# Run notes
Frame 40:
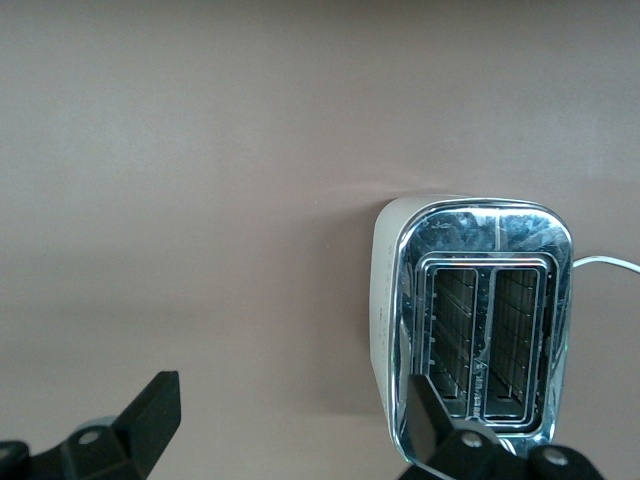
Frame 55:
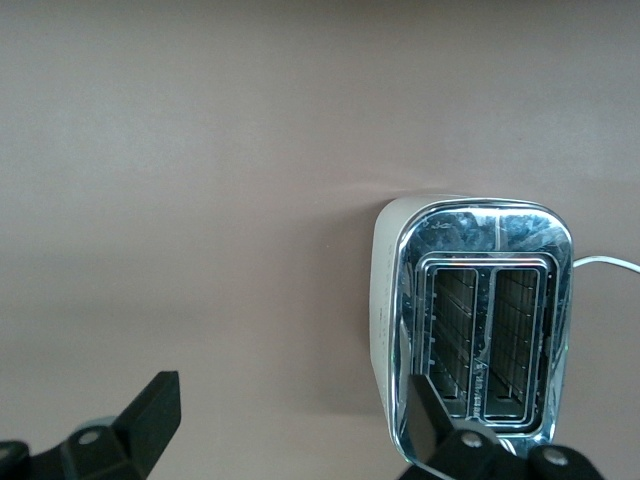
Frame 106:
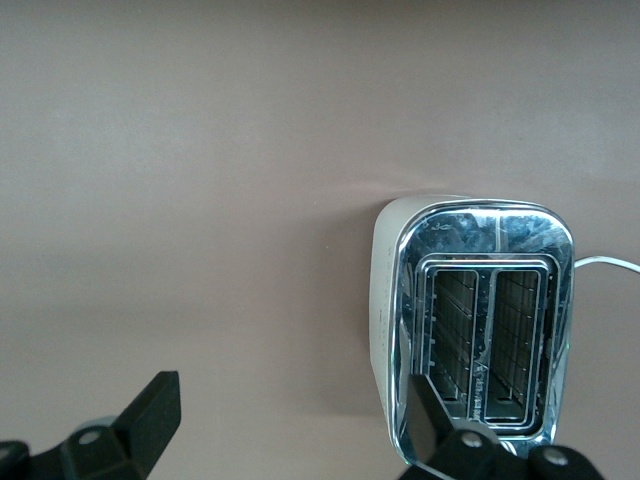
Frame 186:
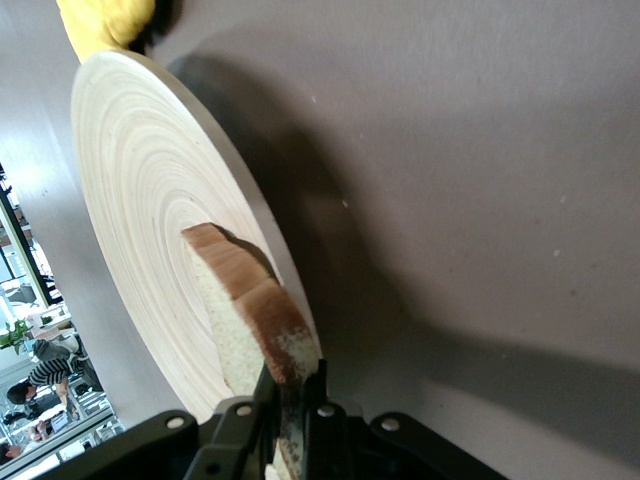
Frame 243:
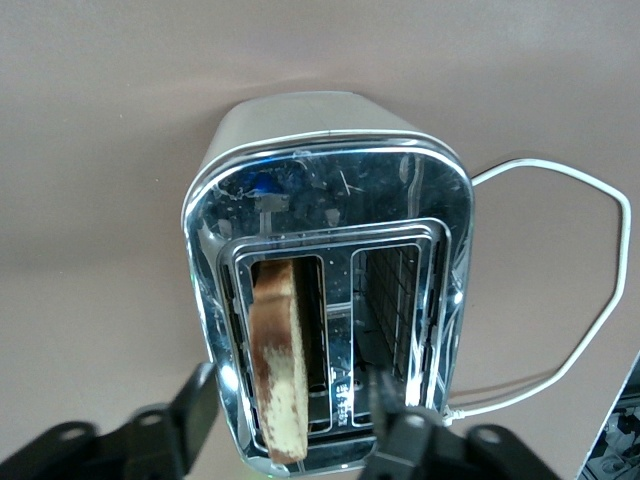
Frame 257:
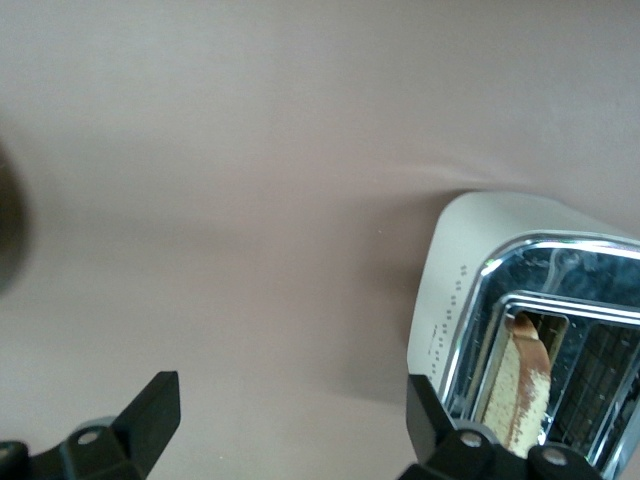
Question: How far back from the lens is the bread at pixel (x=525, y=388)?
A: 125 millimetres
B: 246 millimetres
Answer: B: 246 millimetres

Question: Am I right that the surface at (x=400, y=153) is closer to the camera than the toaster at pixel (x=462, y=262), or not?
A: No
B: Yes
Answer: A: No

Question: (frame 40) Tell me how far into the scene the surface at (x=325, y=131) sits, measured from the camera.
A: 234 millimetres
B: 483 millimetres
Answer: B: 483 millimetres

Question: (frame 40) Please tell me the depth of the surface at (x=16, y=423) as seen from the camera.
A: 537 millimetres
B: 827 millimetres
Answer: A: 537 millimetres

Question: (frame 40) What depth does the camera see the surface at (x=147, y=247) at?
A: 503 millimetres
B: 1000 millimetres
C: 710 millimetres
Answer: A: 503 millimetres

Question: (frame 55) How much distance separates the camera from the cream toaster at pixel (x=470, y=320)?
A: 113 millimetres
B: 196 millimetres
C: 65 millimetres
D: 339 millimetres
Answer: D: 339 millimetres

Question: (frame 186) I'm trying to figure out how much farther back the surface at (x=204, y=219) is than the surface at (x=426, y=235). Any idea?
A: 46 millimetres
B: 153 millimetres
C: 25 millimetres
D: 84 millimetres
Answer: D: 84 millimetres

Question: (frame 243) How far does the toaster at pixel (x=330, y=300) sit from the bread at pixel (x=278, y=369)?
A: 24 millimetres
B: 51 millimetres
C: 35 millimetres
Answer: B: 51 millimetres

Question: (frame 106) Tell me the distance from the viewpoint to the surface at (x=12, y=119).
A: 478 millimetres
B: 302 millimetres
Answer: A: 478 millimetres

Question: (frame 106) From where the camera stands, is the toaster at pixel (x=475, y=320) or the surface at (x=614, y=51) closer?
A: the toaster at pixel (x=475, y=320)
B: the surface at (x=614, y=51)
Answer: A: the toaster at pixel (x=475, y=320)

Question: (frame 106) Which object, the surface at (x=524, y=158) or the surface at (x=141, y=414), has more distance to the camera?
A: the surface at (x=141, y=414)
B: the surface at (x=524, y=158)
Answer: B: the surface at (x=524, y=158)

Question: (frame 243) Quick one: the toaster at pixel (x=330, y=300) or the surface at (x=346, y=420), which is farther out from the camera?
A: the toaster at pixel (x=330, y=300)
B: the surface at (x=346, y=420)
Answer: B: the surface at (x=346, y=420)

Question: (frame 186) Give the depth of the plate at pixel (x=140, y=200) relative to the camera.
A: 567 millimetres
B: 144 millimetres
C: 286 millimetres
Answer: C: 286 millimetres

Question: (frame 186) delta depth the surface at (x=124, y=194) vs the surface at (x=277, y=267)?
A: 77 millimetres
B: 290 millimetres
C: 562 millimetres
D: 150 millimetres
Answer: D: 150 millimetres

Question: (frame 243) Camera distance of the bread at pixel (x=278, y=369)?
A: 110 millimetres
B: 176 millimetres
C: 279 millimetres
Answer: B: 176 millimetres

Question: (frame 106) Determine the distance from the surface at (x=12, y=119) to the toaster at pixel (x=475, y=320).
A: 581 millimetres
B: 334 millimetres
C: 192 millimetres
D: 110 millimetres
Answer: A: 581 millimetres

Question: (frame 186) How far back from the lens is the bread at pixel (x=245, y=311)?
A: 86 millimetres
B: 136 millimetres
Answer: B: 136 millimetres

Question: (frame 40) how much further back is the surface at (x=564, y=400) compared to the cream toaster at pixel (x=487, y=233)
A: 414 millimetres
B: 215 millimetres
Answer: B: 215 millimetres

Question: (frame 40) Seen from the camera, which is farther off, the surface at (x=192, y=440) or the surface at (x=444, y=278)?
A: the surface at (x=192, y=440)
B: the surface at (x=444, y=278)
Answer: A: the surface at (x=192, y=440)

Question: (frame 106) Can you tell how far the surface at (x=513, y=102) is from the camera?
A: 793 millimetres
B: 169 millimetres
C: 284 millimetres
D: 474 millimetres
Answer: D: 474 millimetres

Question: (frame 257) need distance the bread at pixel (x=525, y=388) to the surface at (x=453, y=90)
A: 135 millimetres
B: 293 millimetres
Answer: B: 293 millimetres

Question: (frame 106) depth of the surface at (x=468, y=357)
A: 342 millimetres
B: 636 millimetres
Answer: A: 342 millimetres

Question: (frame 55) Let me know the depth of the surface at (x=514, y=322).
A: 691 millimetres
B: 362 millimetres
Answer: B: 362 millimetres

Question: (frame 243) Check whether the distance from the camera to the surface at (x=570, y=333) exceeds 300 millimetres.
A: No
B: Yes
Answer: B: Yes

